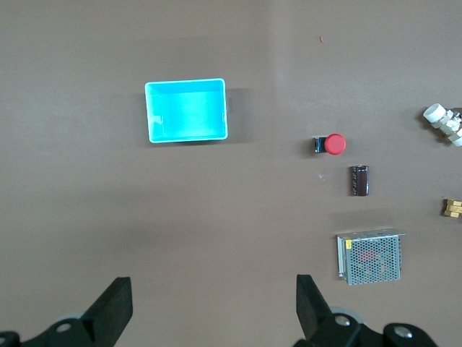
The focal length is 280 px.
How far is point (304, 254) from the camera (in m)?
0.61
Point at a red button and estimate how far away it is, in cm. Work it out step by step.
Location: (336, 142)
Edge pixels: (324, 144), (345, 144)
Span in pixels = 345 - 324 = 21 px
Physical span ~ 3.8 cm
Distance = focal length * physical span / span in pixels = 280 * 3.8 / 21 = 50.7 cm
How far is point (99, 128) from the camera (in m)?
0.58
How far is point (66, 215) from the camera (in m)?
0.60
